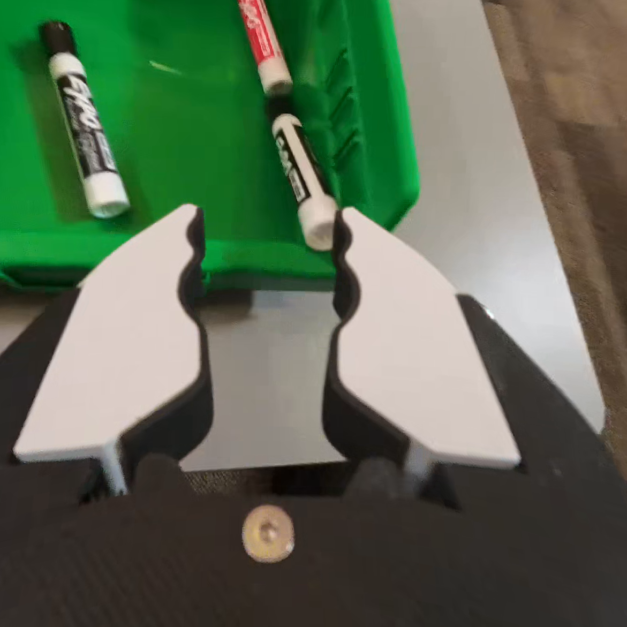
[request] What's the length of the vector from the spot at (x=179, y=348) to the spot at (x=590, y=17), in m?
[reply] ~2.186m
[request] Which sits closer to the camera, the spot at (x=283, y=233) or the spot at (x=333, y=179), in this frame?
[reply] the spot at (x=333, y=179)
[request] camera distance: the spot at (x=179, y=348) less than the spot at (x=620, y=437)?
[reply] yes
